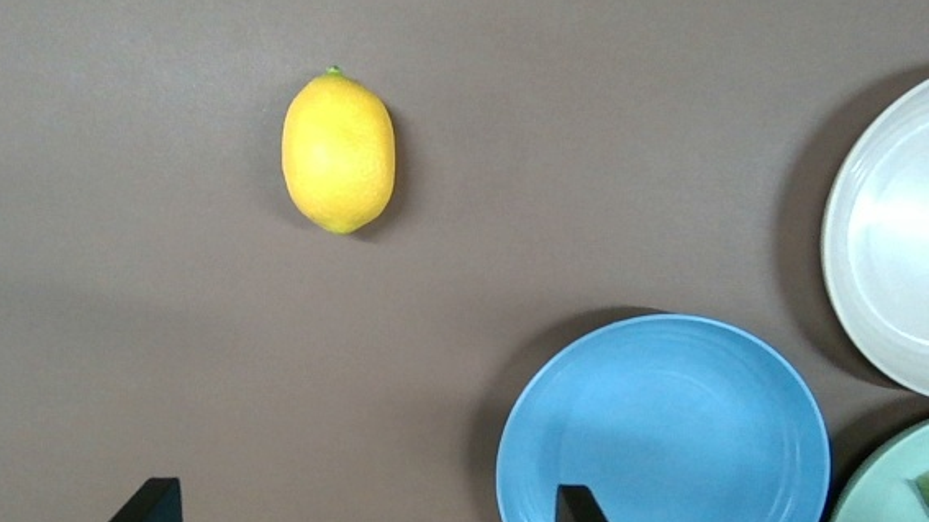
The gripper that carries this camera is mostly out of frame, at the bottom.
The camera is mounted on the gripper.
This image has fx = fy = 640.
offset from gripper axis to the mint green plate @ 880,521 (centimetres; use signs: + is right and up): [30.4, -11.1]
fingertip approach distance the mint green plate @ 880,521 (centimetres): 22.0
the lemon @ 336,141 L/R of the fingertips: left
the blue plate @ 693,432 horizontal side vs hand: right
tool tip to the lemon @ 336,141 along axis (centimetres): 17.1
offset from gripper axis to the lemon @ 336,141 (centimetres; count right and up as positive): [-2.7, 11.6]
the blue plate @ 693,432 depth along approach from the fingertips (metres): 0.225
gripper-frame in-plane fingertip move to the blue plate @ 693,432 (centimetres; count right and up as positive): [18.6, -5.6]
